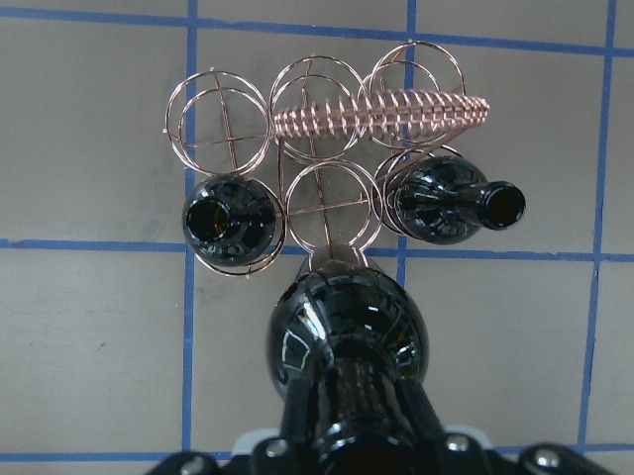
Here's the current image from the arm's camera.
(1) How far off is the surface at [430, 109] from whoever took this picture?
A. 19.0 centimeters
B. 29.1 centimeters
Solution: A
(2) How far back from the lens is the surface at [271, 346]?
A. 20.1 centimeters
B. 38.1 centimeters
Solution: A
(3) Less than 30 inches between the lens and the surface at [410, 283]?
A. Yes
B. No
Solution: A
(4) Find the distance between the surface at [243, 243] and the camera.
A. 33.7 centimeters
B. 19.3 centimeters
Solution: A
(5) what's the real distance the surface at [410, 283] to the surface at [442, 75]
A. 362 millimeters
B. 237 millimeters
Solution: B
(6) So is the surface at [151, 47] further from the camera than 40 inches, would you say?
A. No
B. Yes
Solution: A
